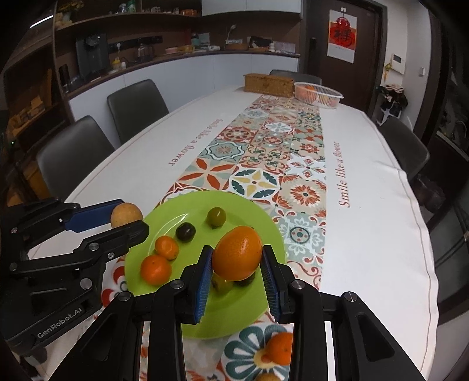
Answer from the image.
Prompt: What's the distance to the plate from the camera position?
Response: The depth of the plate is 26.7 centimeters.

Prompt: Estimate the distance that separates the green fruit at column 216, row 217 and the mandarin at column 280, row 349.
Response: distance from the green fruit to the mandarin is roughly 18.9 centimeters

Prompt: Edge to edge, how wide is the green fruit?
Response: A gripper closing on the green fruit needs an opening of about 3.2 centimeters.

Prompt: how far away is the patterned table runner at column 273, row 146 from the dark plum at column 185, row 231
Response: The distance of the dark plum from the patterned table runner is about 30.8 centimeters.

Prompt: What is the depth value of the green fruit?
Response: In camera coordinates, the green fruit has a depth of 25.5 centimeters.

